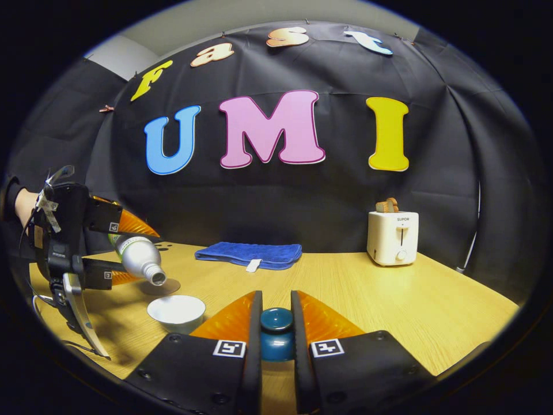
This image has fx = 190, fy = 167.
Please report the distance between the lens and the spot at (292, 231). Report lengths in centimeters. Around 65.8 centimeters.
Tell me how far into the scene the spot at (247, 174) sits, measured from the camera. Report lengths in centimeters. Around 64.0 centimeters.
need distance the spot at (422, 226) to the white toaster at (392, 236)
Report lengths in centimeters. Around 25.8 centimeters.
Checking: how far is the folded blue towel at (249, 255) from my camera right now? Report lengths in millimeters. Around 574 millimeters.
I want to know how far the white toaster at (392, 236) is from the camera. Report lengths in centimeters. Around 40.9 centimeters.
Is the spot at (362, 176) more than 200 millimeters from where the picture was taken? Yep.
